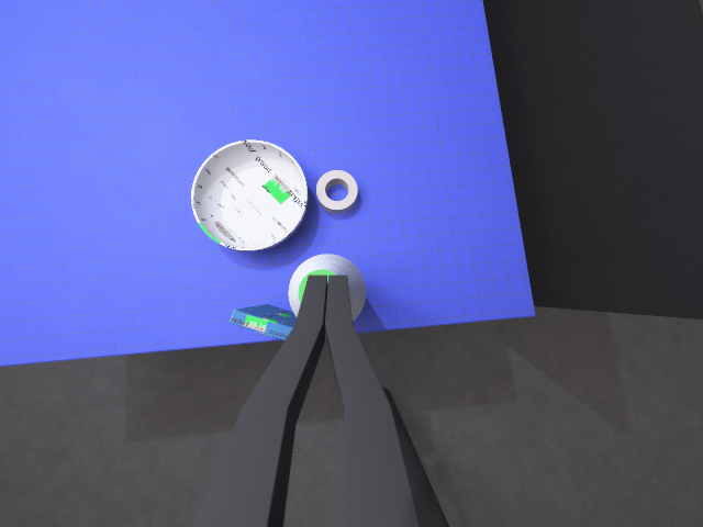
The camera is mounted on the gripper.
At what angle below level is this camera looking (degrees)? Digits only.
83
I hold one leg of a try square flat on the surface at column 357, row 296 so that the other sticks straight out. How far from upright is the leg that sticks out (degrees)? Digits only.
60
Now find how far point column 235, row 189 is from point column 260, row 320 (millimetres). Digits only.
205
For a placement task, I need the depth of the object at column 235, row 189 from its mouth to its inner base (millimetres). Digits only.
32
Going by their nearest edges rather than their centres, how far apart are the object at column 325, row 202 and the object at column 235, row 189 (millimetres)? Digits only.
13
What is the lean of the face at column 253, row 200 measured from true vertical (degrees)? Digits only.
90
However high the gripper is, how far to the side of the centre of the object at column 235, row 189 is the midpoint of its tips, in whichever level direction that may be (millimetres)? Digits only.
162
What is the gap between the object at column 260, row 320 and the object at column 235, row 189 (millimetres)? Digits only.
67
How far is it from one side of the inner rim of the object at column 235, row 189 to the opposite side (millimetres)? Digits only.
138
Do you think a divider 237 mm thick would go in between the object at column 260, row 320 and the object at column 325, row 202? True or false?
False.
